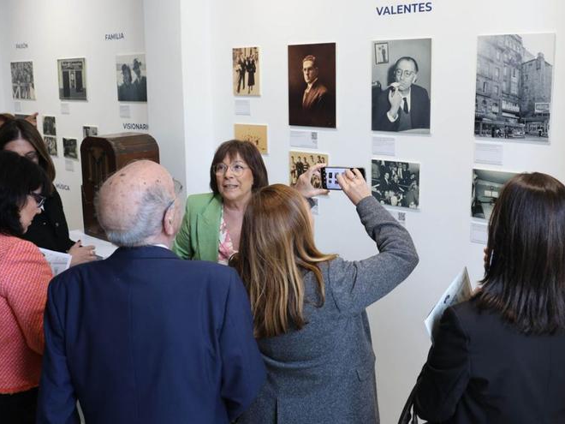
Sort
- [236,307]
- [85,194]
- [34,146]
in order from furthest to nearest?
[85,194] > [34,146] > [236,307]

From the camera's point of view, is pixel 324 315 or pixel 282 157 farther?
pixel 282 157

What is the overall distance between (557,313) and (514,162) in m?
1.64

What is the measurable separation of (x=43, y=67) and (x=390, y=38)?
463 cm

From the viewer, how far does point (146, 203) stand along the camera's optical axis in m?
1.95

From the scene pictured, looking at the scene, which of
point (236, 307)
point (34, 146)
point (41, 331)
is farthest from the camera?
point (34, 146)

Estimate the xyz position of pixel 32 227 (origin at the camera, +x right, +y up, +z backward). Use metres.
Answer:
(-1.36, -0.08, -3.67)

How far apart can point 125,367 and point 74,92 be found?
5.37 meters

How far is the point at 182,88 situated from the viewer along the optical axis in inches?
194

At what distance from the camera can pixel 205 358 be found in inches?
77.6

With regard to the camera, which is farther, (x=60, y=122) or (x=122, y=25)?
(x=60, y=122)

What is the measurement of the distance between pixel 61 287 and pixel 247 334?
58cm

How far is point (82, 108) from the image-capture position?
6688 millimetres

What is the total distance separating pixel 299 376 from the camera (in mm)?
2231

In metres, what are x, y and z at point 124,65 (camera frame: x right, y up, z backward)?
(-1.40, 1.29, -5.97)

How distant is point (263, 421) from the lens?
2318 mm

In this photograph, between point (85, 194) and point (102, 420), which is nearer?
point (102, 420)

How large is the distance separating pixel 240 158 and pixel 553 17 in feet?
5.28

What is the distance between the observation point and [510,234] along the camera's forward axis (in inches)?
73.3

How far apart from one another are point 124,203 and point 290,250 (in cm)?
52

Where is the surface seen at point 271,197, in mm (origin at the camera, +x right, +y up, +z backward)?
(-34, 45, -2115)

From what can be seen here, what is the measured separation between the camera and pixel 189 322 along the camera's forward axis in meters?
1.93

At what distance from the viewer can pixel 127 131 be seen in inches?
239
